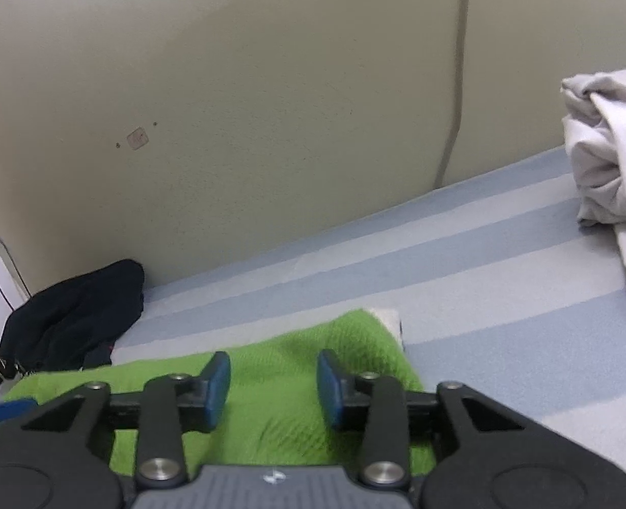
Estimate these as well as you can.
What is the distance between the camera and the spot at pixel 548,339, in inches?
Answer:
Approximately 6.4 in.
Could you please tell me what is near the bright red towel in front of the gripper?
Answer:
The towel-like cloth in front of the gripper is actually green, not red.
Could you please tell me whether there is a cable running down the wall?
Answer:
Yes, there is.
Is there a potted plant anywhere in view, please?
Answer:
No, there is no potted plant in view.
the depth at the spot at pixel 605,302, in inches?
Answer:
Approximately 6.2 in.
